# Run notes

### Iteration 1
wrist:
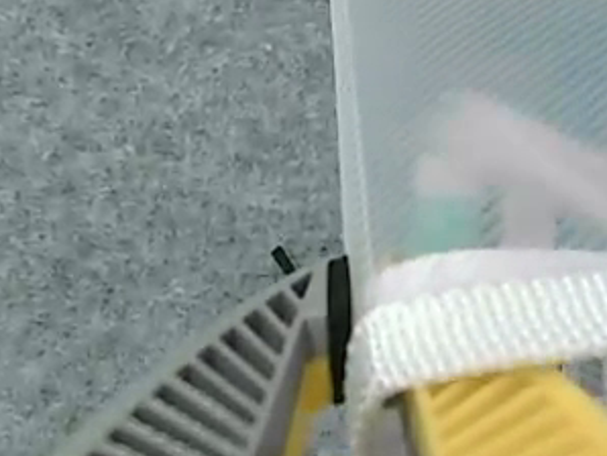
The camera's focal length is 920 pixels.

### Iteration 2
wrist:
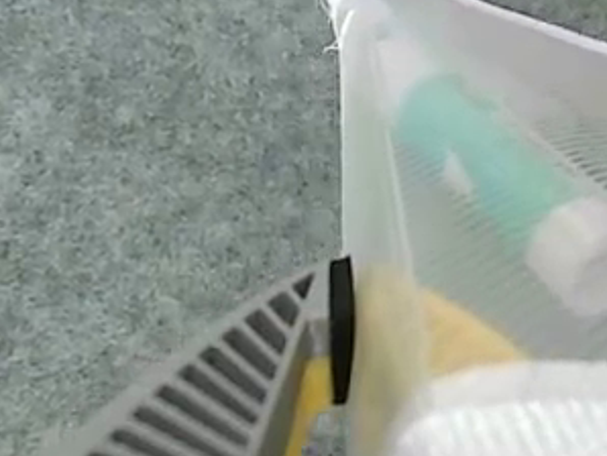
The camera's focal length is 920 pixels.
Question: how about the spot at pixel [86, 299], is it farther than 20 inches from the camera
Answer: No

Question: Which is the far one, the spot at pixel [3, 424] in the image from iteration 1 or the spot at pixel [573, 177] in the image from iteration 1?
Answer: The spot at pixel [3, 424] in the image from iteration 1

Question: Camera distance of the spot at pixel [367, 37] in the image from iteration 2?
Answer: 9.8 inches

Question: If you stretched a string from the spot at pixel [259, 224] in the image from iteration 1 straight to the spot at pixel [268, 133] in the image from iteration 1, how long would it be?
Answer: 1.0 inches

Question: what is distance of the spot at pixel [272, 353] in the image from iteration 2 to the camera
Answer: 4.5 inches

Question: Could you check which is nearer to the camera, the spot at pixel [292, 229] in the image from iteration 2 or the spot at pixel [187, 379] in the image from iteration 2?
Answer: The spot at pixel [187, 379] in the image from iteration 2

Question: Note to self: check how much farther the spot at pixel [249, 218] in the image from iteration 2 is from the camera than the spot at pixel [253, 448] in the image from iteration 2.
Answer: 6.8 inches

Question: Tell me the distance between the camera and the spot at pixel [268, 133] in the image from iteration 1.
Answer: 10.0 inches

